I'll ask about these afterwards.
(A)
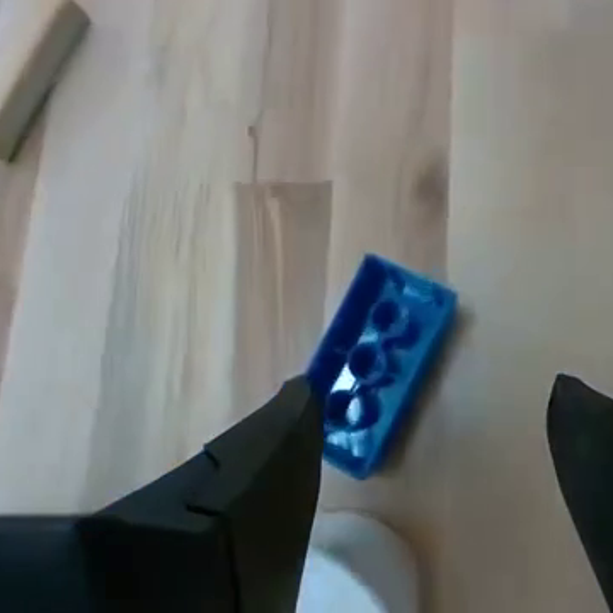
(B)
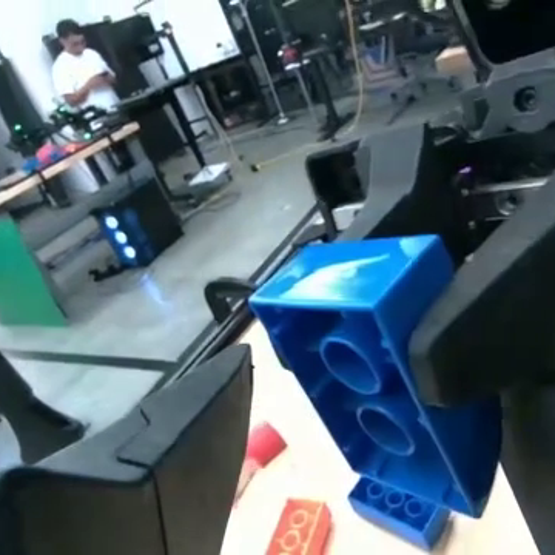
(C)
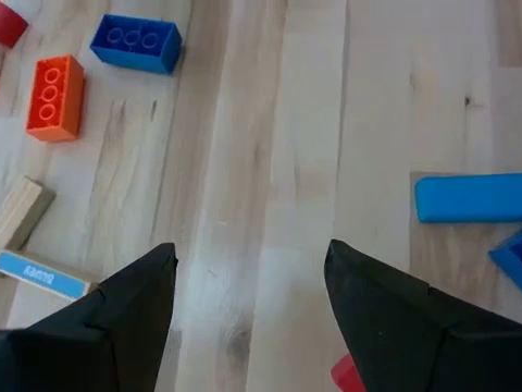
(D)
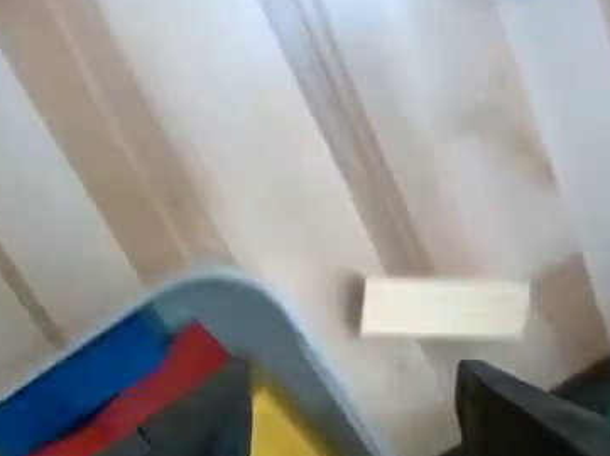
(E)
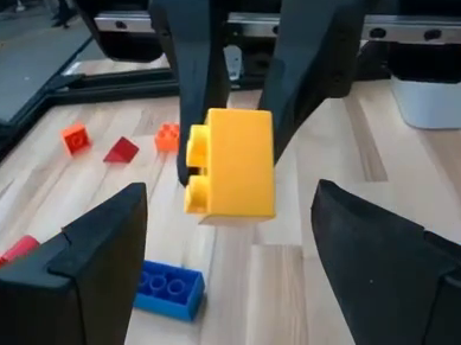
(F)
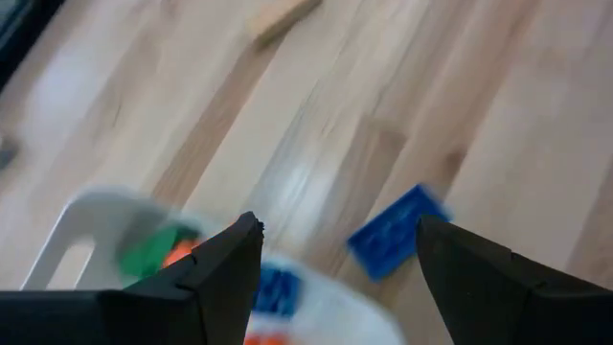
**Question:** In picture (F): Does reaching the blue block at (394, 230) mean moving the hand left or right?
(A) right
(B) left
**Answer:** (A) right

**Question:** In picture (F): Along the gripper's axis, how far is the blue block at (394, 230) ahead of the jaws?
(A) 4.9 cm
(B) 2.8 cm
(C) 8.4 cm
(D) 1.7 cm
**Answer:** (C) 8.4 cm

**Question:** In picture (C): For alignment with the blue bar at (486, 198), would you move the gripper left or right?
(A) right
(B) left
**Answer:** (A) right

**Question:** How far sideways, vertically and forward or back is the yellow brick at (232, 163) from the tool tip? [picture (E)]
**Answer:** 0.2 cm to the right, 1.0 cm up and 0.4 cm forward

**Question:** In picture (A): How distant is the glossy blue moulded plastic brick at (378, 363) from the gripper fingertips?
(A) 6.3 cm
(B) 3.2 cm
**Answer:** (A) 6.3 cm

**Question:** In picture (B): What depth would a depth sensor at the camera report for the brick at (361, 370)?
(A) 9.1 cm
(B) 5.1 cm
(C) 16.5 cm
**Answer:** (A) 9.1 cm

